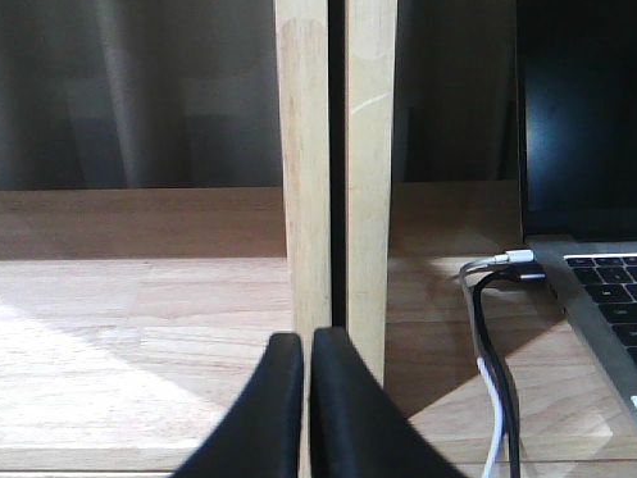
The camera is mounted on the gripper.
| lens-to-surface at column 154, row 209 distance | 55.2cm |
| the surface at column 614, row 272 depth | 41.4cm |
| the surface at column 260, row 303 distance from lens | 41.7cm |
| estimated depth of the surface at column 122, row 105 | 62.9cm |
| camera depth of the surface at column 409, row 22 | 56.8cm |
| the surface at column 78, row 174 camera depth | 66.3cm |
| depth to the surface at column 259, row 296 | 42.5cm |
